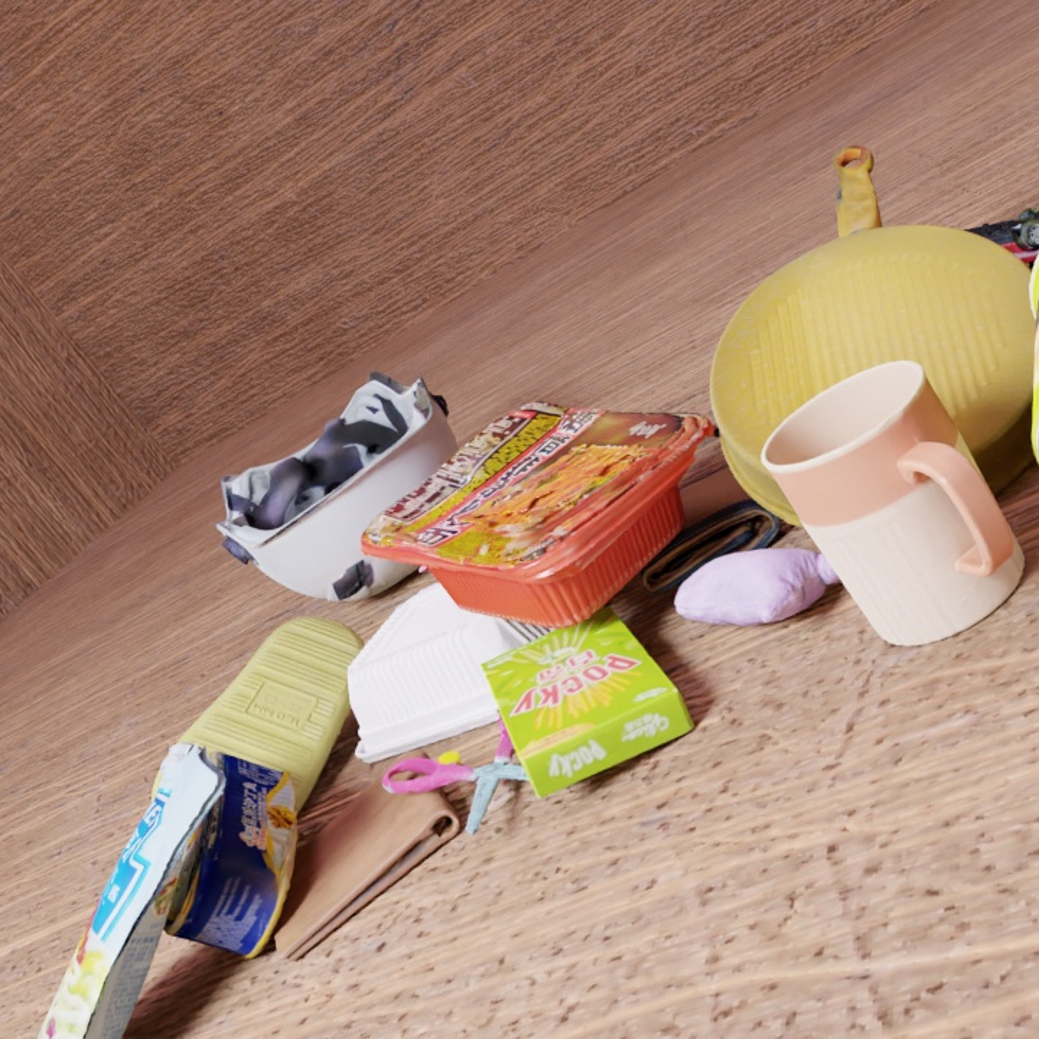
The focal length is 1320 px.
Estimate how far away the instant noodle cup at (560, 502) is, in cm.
78.7
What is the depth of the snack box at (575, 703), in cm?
71.4
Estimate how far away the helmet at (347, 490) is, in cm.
120.0
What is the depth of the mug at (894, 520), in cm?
59.2
